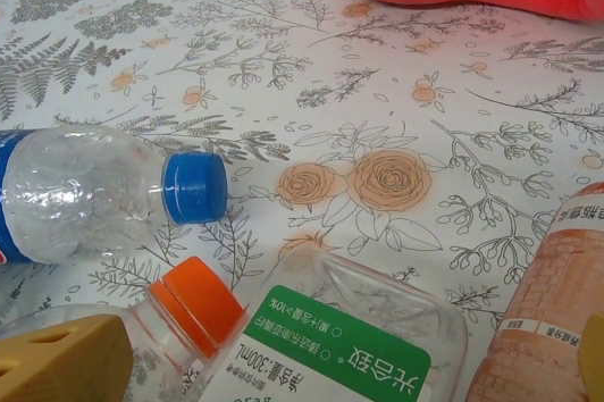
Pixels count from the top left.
Input: If the arm jogs its gripper a bit to the left in the camera image, does that move it toward or away from the brown-labelled bottle at x=578, y=277?
Options: away from | toward
Output: away from
Input: In a swap of the brown-labelled bottle at x=578, y=277 and the blue-capped bottle at x=90, y=193, is the brown-labelled bottle at x=578, y=277's trip across the image toward the left or right?
Options: left | right
Output: left
Input: If the orange-capped bottle at x=192, y=301 tows the blue-capped bottle at x=90, y=193 behind it, which way is the pair heading in the image, left or right?
Options: right | left
Output: right
Input: If the camera rolled a full turn around its lens axis, which side of the image would the orange-capped bottle at x=192, y=301 be on, right or left?
Options: right | left
Output: left
Input: With focus locked on the blue-capped bottle at x=90, y=193, does the brown-labelled bottle at x=578, y=277 sit in front of the focus or behind the focus?
Options: in front of the focus | behind the focus
Output: in front of the focus
Input: Would a student be correct in claiming the camera is closer to the brown-labelled bottle at x=578, y=277 than to the blue-capped bottle at x=90, y=193?
Options: no | yes
Output: yes
